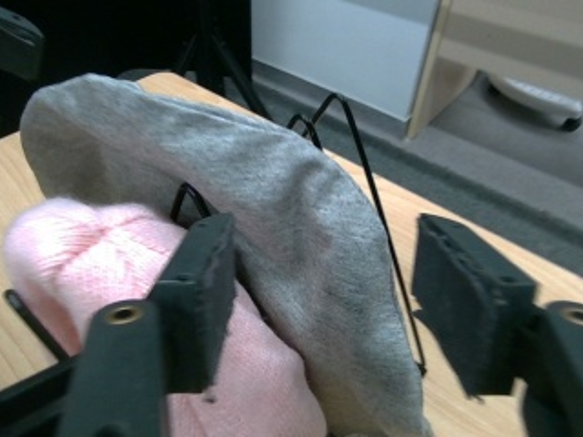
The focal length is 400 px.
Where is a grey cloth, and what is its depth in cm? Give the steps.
Pixel: (119, 141)
Edges: (73, 80), (414, 365)
Size in the image = sqrt((414 - 73)^2 + (365 - 80)^2) = 444 px
Physical size: about 15.6 cm
Distance from the camera = focal length * physical size / size in the image = 400 * 15.6 / 444 = 14.1 cm
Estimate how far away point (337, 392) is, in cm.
14.6
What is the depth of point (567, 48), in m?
1.02
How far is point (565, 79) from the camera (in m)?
1.06
